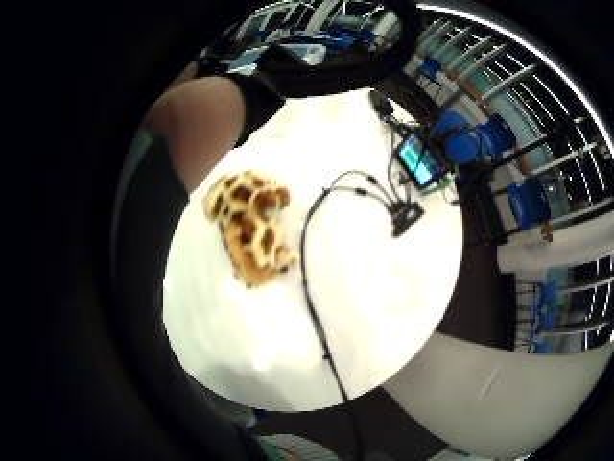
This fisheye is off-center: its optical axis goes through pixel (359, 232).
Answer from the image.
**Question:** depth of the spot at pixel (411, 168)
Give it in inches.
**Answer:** about 14.1 inches

